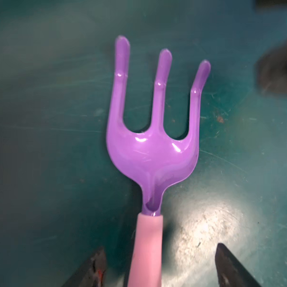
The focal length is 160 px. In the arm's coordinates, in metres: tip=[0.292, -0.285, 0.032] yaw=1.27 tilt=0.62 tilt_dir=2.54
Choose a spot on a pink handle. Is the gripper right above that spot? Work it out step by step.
Pink handle: pixel (147, 248)
Going straight down, the gripper lands at: (157, 235)
Error right in the picture: about -0.007 m
Error up in the picture: about -0.007 m
Picture right, in the arm's axes = (cos(yaw), sin(yaw)) = (cos(1.27), sin(1.27)) = (0.296, 0.955)
Picture up, in the arm's axes = (-sin(yaw), cos(yaw)) = (-0.955, 0.296)
Move = error right * picture right + error up * picture up = -0.007 * (0.296, 0.955) + (-0.007) * (-0.955, 0.296) = (0.005, -0.009) m
Goal = tip + move = (0.292, -0.285) + (0.005, -0.009) = (0.297, -0.294) m
Length of the move = sqrt(0.005^2 + (-0.009)^2) = 0.010 m
Lined up (within 0.02 m)? 0.010 < 0.02, so yes
